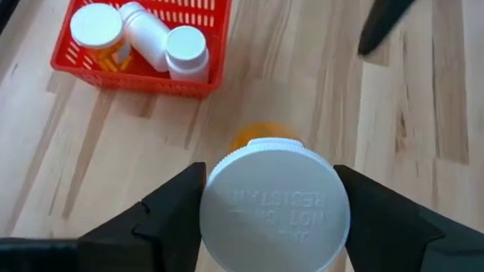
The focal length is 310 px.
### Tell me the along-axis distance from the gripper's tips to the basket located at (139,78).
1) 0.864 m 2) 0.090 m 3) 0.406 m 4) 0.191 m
4

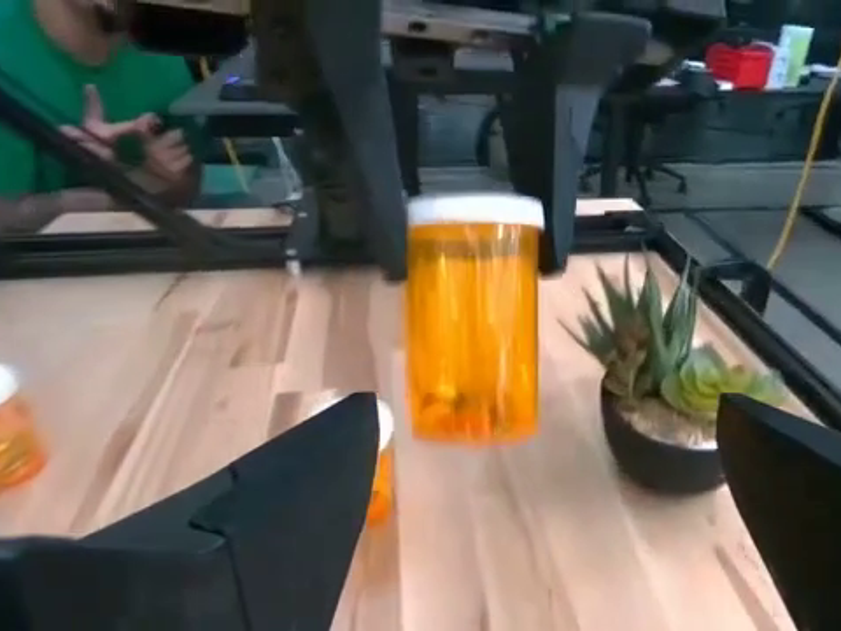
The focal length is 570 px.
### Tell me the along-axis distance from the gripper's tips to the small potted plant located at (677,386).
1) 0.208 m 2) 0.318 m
1

